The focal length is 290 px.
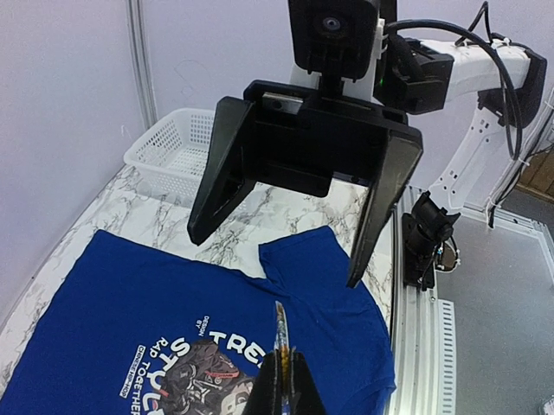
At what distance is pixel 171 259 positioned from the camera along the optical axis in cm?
52.7

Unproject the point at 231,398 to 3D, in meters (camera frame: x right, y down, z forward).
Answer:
(-0.075, 0.272, 0.367)

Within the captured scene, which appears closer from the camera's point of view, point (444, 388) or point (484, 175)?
point (444, 388)

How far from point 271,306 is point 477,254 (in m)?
0.503

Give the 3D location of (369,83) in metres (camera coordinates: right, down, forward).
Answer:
(0.059, -0.089, 0.180)

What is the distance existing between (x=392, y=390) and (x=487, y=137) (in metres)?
0.422

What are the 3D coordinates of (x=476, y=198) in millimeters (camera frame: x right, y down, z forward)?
(534, -41, 682)

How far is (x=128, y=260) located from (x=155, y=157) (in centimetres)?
29.0

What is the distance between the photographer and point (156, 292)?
476 millimetres

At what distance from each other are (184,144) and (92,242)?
0.375 meters

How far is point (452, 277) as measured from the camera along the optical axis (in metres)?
0.543

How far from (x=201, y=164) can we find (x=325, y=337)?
519 millimetres

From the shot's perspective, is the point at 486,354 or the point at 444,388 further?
the point at 486,354

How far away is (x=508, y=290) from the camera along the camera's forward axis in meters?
0.520

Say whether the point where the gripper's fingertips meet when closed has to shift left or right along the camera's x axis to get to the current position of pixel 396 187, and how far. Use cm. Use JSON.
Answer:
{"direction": "right", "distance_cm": 5.4}

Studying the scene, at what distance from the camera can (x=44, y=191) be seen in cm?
47.6

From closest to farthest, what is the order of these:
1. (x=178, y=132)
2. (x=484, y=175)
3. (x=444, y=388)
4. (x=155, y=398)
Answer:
(x=155, y=398), (x=444, y=388), (x=484, y=175), (x=178, y=132)

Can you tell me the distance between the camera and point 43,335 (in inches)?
14.87

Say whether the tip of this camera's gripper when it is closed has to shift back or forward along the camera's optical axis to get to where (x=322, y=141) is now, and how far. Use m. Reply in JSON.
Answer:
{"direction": "forward", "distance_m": 0.079}

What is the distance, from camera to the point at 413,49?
22.5 centimetres

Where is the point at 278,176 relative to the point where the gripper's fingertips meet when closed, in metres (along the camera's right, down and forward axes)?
(-0.004, -0.078, 0.102)

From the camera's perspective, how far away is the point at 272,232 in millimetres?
596

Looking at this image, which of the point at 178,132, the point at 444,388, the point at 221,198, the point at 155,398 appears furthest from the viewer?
the point at 178,132

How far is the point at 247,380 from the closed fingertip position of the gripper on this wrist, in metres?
0.360

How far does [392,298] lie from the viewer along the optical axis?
51.0 cm

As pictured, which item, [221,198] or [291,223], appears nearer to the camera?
[221,198]
